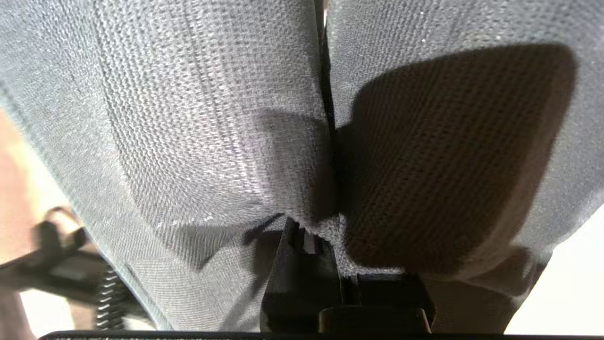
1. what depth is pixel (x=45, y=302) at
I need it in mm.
324 millimetres.
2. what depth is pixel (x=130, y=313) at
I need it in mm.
274 millimetres.
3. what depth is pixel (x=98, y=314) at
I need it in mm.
268 millimetres.
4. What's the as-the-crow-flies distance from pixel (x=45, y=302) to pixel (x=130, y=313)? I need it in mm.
131 millimetres.
